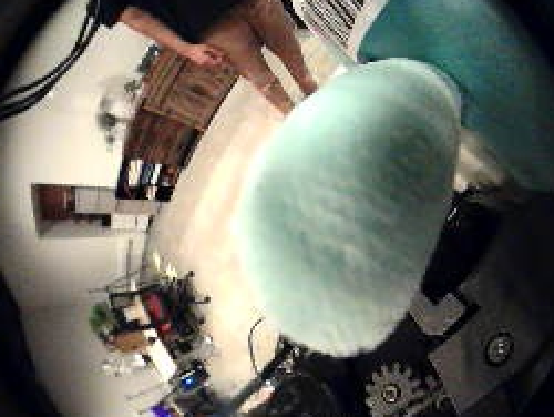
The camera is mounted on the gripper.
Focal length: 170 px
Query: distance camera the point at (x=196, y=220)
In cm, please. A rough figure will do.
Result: The camera is 186 cm from the point at (x=196, y=220).
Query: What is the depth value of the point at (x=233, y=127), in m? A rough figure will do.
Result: Depth: 1.59 m.
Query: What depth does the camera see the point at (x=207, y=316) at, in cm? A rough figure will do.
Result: About 177 cm.
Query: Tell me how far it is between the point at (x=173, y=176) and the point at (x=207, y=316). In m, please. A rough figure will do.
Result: Around 1.92 m, point to point.
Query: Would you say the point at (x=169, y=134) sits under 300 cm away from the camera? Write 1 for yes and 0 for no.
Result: 1
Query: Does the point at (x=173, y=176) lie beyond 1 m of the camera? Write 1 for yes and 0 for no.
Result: 1
